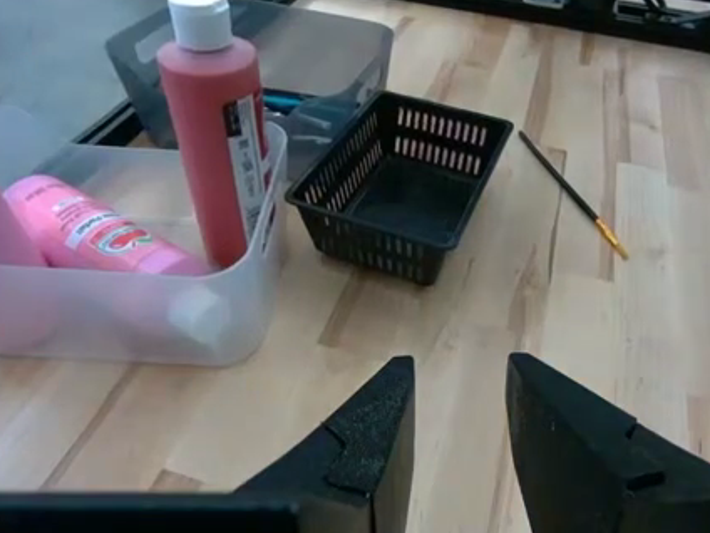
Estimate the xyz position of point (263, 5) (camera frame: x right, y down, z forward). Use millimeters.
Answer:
(-78, -226, 486)

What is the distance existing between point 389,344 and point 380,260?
56 millimetres

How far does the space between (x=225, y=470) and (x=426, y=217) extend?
221 millimetres

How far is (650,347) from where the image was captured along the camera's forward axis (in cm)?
31.3

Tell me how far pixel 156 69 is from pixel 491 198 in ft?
0.91

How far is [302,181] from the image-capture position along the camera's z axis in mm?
349

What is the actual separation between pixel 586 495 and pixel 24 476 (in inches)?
11.29

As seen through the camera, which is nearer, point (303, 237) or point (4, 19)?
point (303, 237)

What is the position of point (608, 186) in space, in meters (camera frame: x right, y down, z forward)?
(0.208, -0.065, 0.426)

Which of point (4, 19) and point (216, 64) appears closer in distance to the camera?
point (216, 64)

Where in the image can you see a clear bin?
[215, 317]

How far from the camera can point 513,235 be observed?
38.6 cm

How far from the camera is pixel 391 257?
33.8 cm

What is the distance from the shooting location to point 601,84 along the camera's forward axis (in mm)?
548

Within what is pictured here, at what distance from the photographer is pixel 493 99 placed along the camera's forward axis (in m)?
0.53

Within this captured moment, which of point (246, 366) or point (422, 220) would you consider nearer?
point (246, 366)

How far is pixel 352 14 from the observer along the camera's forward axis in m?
0.67

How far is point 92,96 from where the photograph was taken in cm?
217.4
